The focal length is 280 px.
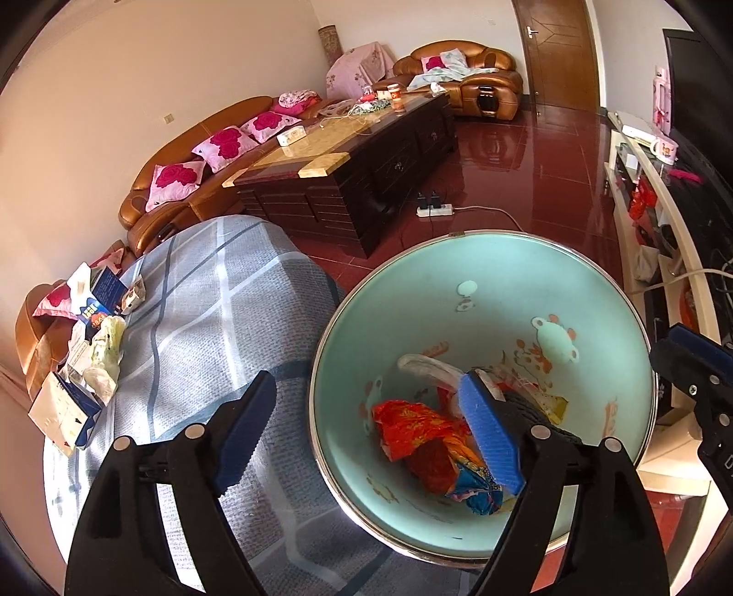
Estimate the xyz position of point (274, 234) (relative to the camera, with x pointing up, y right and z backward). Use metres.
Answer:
(0.068, -0.093, -0.271)

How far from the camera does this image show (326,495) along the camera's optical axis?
13.7 cm

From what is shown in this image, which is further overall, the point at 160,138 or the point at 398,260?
the point at 160,138

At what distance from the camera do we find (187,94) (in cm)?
181.3

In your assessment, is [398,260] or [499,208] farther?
[499,208]

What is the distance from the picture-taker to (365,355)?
0.219 meters

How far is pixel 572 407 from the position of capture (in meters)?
0.188

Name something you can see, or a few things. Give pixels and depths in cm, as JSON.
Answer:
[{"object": "red-orange wrapper", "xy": [412, 426], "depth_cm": 21.3}, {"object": "white plastic bag", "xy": [425, 364], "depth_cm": 25.0}, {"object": "blue wrapper", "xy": [476, 495], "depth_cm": 17.5}, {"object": "pale teal bin", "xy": [504, 284], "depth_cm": 22.7}, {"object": "grey plaid cover", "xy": [206, 294], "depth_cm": 24.4}, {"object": "dark coffee table", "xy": [357, 173], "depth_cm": 98.9}]

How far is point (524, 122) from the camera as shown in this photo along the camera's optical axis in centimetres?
186.7

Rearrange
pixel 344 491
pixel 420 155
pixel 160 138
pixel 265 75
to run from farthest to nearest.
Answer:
pixel 265 75, pixel 160 138, pixel 420 155, pixel 344 491

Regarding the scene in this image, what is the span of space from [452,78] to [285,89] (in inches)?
78.50

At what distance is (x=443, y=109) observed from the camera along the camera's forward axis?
1408mm

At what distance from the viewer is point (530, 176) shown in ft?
4.188

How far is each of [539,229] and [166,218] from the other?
6.927ft

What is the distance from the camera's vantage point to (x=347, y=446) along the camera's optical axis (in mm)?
159

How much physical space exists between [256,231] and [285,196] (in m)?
0.941

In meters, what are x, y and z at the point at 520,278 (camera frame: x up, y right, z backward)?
(0.019, 0.130, -0.215)

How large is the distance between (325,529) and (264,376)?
0.447ft
